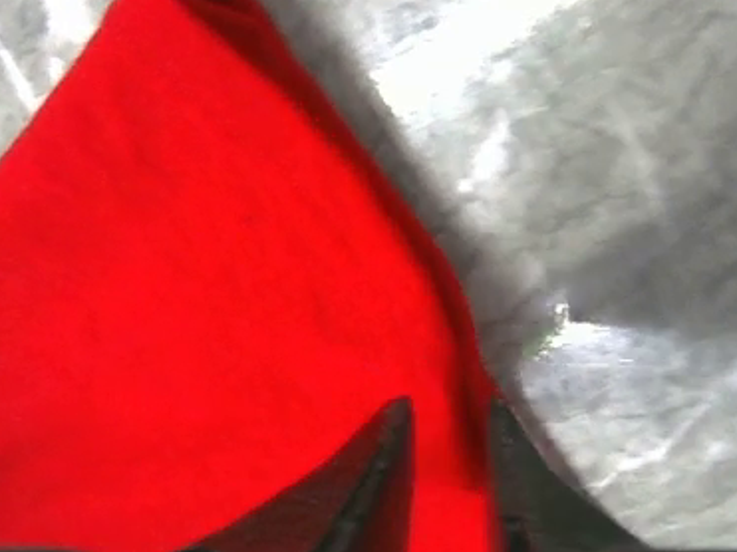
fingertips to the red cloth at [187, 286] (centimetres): 8.3
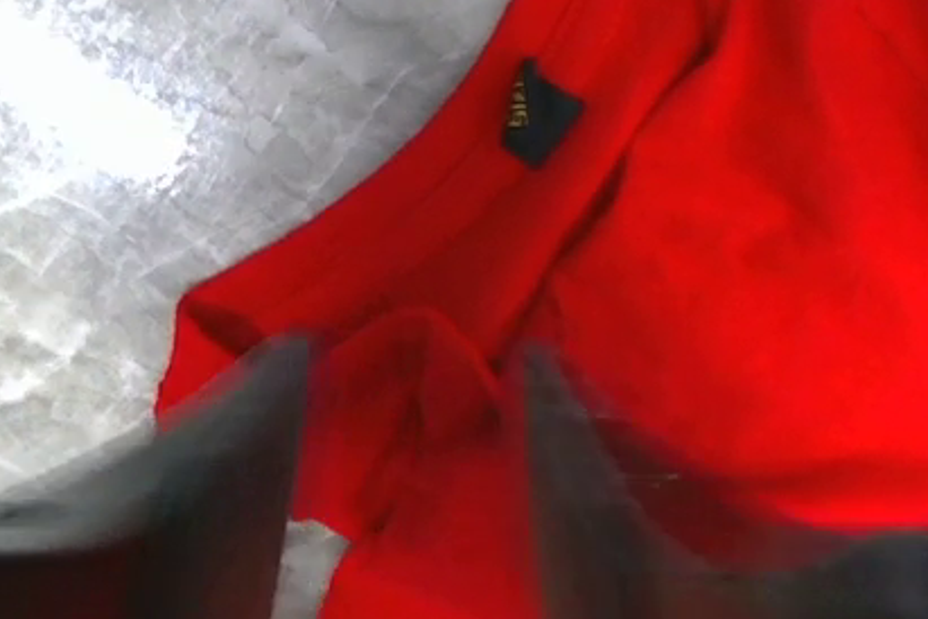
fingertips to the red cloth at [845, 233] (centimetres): 10.4
